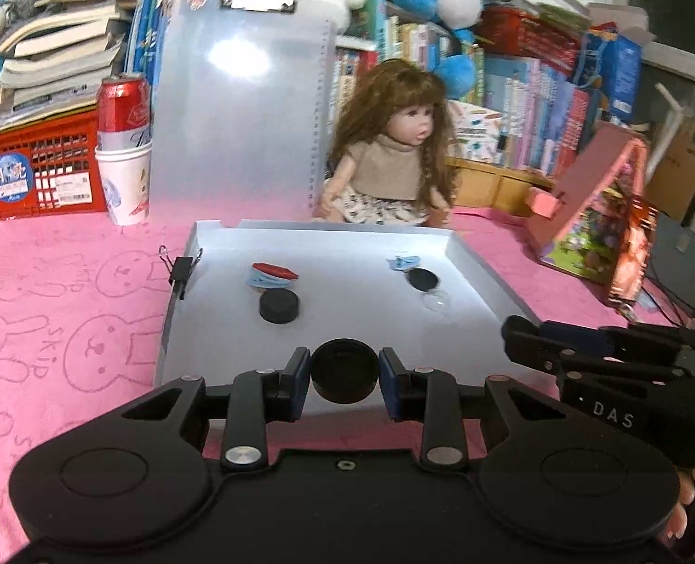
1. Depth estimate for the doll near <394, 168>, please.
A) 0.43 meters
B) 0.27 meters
A
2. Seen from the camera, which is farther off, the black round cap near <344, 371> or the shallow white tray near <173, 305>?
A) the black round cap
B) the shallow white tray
B
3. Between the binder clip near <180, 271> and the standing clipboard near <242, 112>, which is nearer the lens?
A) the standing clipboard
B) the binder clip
B
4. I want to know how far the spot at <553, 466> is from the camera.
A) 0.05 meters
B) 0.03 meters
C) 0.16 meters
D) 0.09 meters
A
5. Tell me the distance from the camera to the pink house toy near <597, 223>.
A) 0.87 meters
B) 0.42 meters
B
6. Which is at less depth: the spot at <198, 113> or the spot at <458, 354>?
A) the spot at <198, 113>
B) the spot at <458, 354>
B
